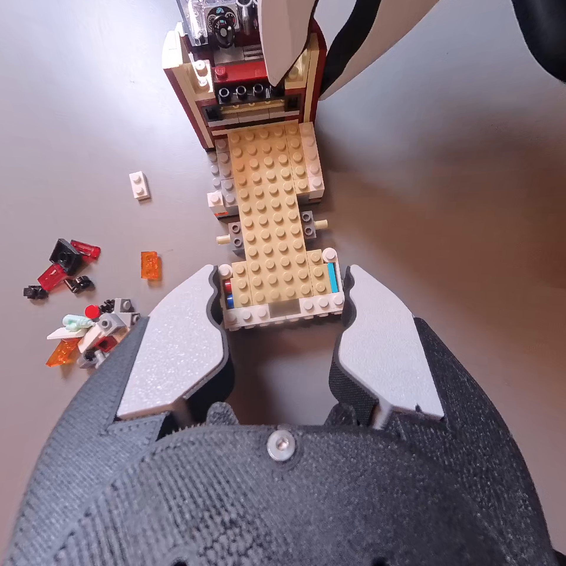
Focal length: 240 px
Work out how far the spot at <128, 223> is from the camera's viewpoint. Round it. 15 cm
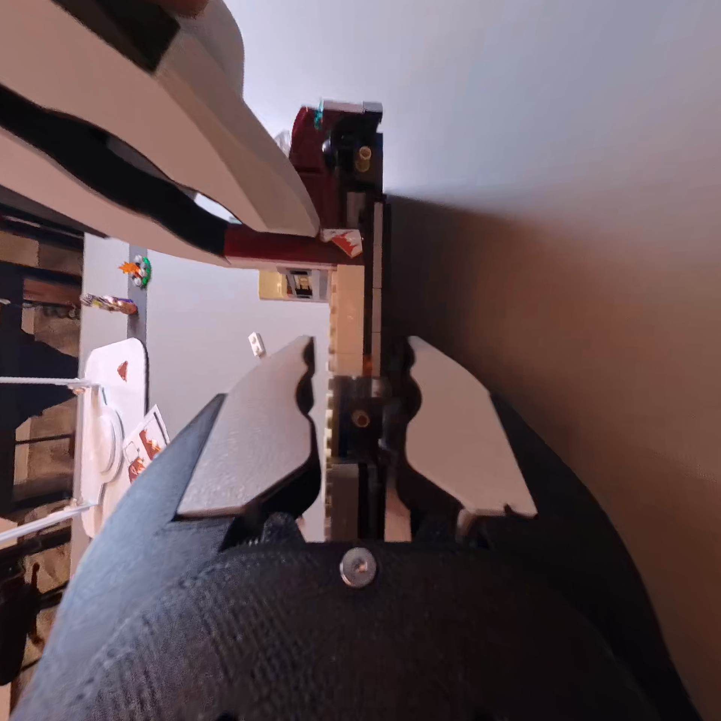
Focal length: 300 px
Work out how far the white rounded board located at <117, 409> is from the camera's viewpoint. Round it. 34 cm
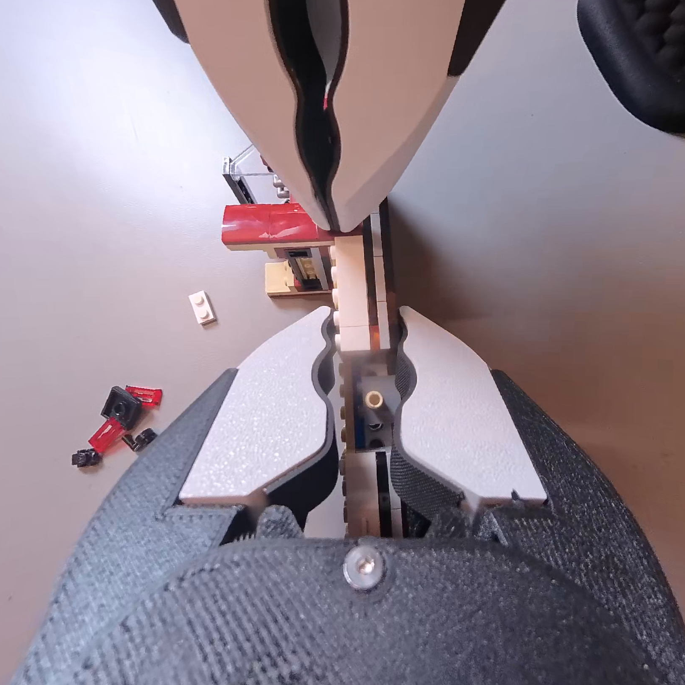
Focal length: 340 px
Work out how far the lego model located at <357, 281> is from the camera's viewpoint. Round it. 12 cm
